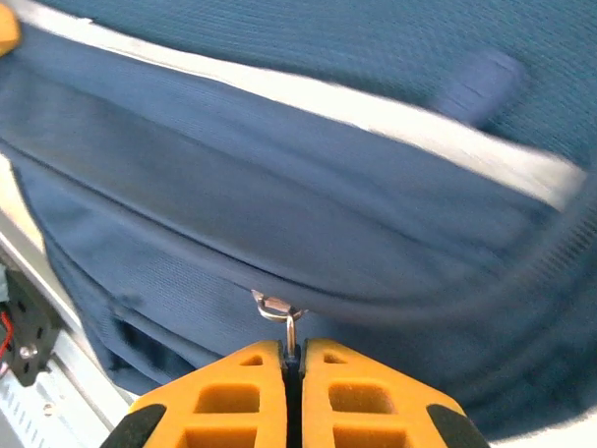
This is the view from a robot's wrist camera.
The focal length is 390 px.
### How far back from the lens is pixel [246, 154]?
approx. 13.1 centimeters

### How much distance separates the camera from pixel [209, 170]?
approx. 13.6 centimeters

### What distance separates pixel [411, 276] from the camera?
approx. 10.8 centimeters

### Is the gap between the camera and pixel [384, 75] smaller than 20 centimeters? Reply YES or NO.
YES

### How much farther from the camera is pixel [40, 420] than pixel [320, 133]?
approx. 20.5 centimeters

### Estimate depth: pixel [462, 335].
approx. 10.7 centimeters

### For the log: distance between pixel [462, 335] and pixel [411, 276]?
approx. 2.2 centimeters

